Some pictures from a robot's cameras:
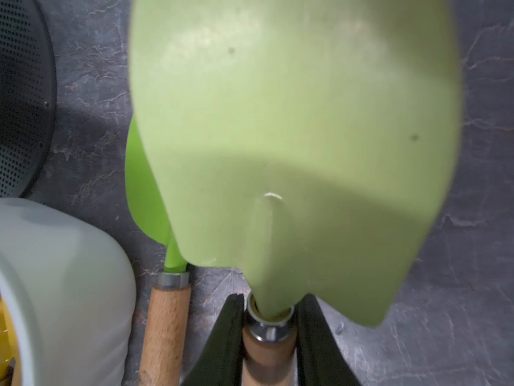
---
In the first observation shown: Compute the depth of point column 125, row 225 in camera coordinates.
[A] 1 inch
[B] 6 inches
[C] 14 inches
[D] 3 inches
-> B
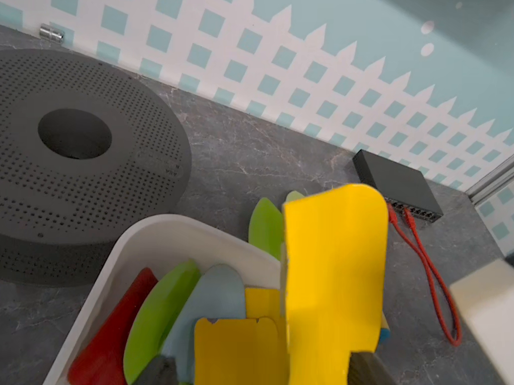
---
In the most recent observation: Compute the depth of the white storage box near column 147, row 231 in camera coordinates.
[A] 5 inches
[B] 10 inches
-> B
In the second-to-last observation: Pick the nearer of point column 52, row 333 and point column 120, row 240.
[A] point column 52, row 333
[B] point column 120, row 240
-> A
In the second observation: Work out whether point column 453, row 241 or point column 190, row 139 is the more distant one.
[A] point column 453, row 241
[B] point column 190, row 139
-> A
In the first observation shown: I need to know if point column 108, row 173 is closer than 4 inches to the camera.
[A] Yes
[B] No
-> B
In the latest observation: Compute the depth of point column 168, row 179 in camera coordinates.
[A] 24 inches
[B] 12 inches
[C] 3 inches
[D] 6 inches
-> B
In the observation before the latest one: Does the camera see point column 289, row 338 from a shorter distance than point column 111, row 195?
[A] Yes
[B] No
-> A
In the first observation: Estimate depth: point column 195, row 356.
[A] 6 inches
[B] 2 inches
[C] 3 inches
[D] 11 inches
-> A
